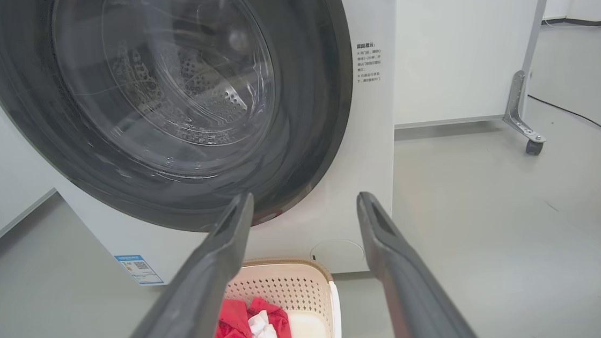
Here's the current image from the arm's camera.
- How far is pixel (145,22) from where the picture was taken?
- The camera is 37.0 cm from pixel (145,22).
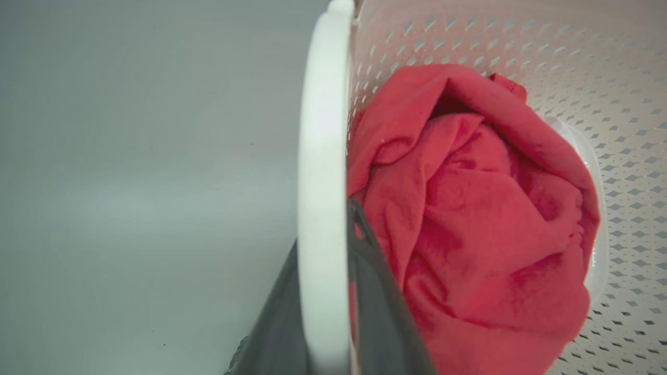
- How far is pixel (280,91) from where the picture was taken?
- The camera is 38.0 cm from pixel (280,91).
